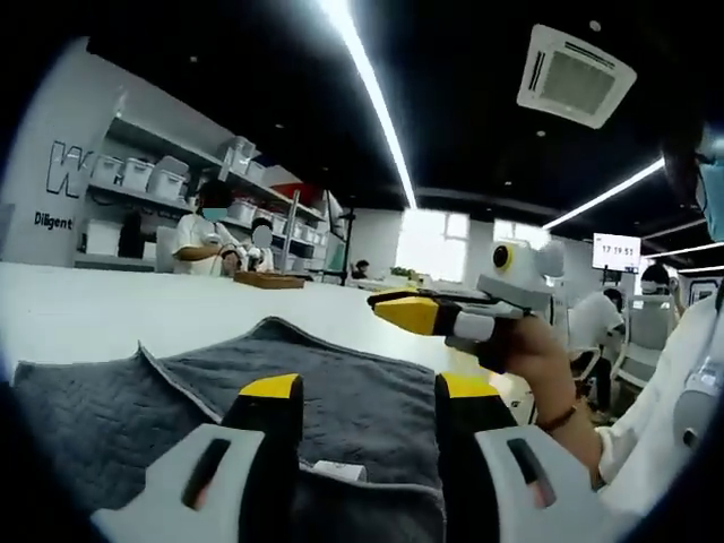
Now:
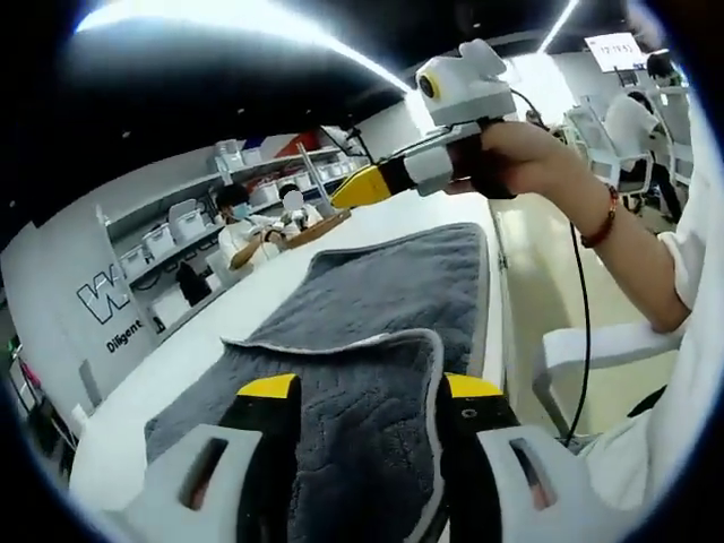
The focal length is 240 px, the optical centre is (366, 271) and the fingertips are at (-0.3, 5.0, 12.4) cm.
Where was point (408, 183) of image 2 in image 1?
[447, 330]
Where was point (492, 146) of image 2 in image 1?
[520, 332]
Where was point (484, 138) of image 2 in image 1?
[519, 324]
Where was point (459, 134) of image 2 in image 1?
[508, 313]
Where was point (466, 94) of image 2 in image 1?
[530, 284]
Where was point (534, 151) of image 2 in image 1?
[545, 348]
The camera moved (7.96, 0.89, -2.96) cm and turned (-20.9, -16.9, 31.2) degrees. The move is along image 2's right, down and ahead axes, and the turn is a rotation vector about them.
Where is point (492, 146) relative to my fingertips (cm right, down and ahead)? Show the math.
In image 1: (520, 332)
Lens distortion: too large to triangulate
Depth by eye ~ 15.2 cm
Right of the camera ~ 10.1 cm
Down from the camera ~ -9.9 cm
From the fingertips = (right, down, depth) - fingertips = (10.1, -9.9, 15.2) - (-0.3, 5.0, 12.4) = (10.4, -14.9, 2.8) cm
Between the fingers? no
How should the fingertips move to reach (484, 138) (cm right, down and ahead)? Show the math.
In image 1: (519, 324)
Lens distortion: too large to triangulate
Depth by eye ~ 15.0 cm
Right of the camera ~ 9.3 cm
Down from the camera ~ -10.4 cm
From the fingertips = (right, down, depth) - fingertips = (9.3, -10.4, 15.0) - (-0.3, 5.0, 12.4) = (9.6, -15.4, 2.6) cm
Between the fingers? no
